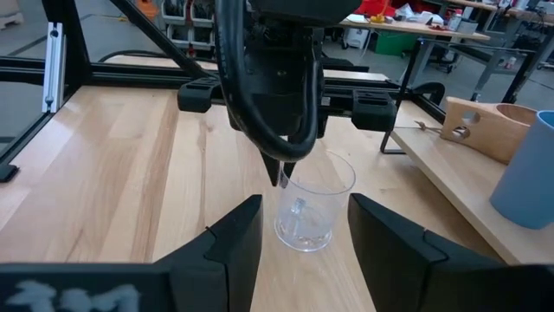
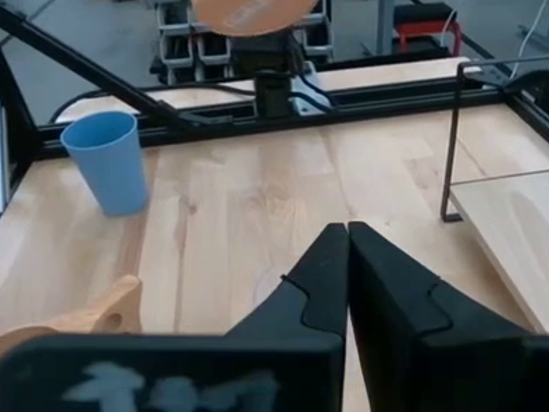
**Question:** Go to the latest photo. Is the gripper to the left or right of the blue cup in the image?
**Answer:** Right

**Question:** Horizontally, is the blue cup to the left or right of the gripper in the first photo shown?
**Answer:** Right

